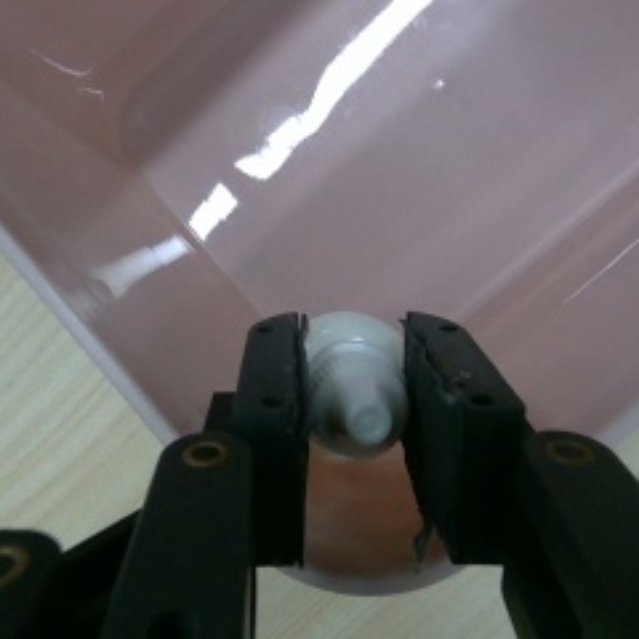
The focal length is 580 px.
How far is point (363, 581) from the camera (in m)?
0.079
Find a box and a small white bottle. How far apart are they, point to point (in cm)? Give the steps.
Box: at (488, 174), depth ≈ 20.7 cm
Small white bottle: at (355, 387), depth ≈ 9.0 cm
Gap in the image plane ≈ 8.6 cm
Depth gap = 20.7 - 9.0 = 11.7 cm
Distance = √(gap in the image plane² + depth gap²) = √(8.6² + 11.7²) = 14.5 cm
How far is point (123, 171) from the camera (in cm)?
20.5
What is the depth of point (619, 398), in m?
0.090
